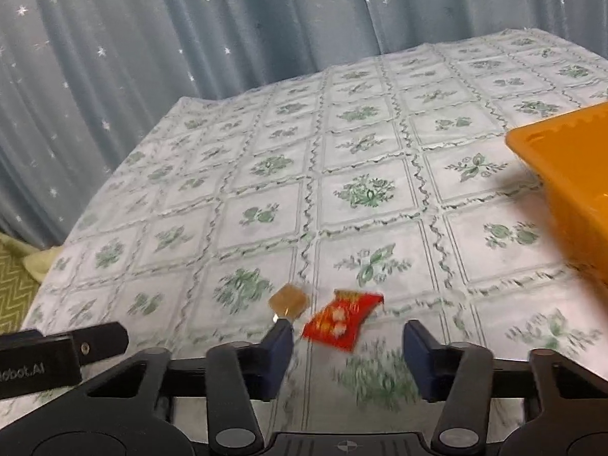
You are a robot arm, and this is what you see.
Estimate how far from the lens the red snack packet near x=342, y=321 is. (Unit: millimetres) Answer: Roughly 225 mm.
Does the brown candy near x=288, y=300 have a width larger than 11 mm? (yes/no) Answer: yes
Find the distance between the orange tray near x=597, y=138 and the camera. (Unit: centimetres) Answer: The depth is 23.2 cm.
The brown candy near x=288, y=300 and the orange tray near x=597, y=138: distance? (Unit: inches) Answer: It comes to 10.0 in.
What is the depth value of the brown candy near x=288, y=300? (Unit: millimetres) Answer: That's 253 mm.
